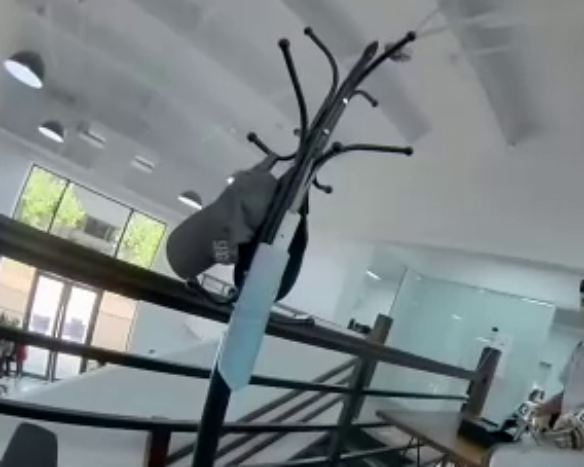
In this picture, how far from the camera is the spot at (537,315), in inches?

The z-distance from the camera to the spot at (537,315) is 126.3 inches.

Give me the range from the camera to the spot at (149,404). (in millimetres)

The spot at (149,404) sits 2208 millimetres from the camera.

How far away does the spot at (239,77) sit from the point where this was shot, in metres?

The z-distance from the camera to the spot at (239,77) is 4.381 metres.

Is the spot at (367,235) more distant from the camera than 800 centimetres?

No.

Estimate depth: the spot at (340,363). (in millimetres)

In this image, the depth of the spot at (340,363) is roughly 3322 millimetres.

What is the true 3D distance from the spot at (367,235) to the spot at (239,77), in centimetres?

The estimated distance from the spot at (239,77) to the spot at (367,235) is 269.2 centimetres.

